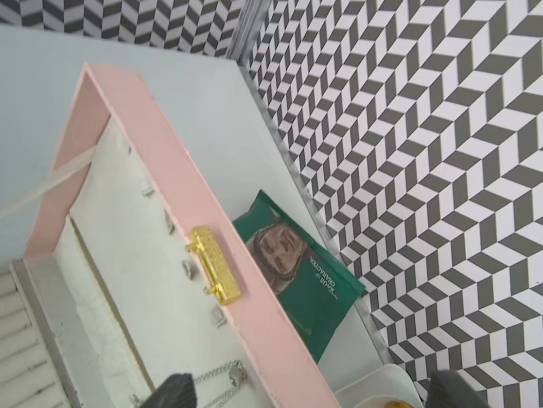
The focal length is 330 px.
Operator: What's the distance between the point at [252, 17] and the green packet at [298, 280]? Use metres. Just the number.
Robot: 0.46
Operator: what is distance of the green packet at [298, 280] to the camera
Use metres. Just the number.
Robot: 0.45
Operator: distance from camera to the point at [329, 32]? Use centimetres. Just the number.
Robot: 48
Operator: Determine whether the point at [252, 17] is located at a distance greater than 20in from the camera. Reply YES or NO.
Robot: YES
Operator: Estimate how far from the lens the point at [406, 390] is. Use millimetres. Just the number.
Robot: 423
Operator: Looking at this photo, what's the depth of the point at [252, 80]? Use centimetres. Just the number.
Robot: 66
